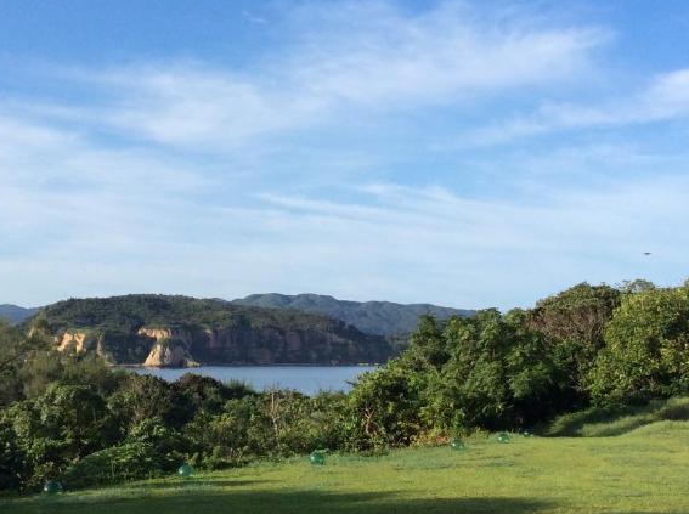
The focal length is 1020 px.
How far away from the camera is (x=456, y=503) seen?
11.9 meters

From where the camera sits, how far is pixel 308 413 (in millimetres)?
25400

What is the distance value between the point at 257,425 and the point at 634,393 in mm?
11856

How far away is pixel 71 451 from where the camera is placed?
61.2ft

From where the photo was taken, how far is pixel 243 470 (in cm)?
1731

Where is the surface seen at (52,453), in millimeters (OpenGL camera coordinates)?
(-5323, -3597, -18289)

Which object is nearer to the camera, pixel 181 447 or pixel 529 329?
pixel 181 447

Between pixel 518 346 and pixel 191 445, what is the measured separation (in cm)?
947

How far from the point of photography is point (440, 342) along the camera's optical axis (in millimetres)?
26180

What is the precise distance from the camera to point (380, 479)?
14888 mm

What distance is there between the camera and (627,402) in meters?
29.1

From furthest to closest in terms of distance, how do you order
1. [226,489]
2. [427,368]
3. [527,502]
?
1. [427,368]
2. [226,489]
3. [527,502]

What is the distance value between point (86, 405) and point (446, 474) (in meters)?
7.62

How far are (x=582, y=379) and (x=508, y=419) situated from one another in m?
5.34

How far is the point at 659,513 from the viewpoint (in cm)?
1070

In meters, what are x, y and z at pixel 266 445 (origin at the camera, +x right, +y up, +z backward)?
(-1.68, -4.04, -21.77)

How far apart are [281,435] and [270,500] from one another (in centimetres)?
1002

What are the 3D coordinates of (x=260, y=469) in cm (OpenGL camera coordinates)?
(-144, -364, -1736)

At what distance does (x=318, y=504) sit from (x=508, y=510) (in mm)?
2234

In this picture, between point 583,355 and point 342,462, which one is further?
point 583,355

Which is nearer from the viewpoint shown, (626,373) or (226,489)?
(226,489)

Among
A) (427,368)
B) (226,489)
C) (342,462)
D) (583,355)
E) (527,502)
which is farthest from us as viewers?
(583,355)

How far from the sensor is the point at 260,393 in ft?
131
